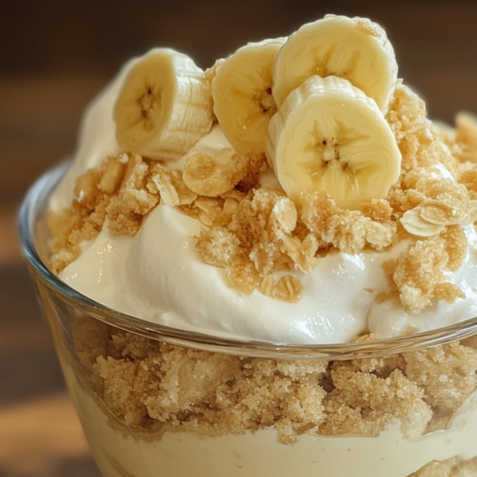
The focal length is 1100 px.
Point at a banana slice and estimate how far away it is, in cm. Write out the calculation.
Pixel: (333, 143)
Endpoints: (280, 107), (393, 183)
Size in the image = √((393 − 280)² + (183 − 107)²) = 136 px
True size ≈ 3.0 cm
Depth = focal length × true size ÷ size in the image = 1100 × 3.0 ÷ 136 = 24.3 cm
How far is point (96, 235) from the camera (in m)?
0.261
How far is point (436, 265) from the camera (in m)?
0.236
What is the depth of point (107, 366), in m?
0.243
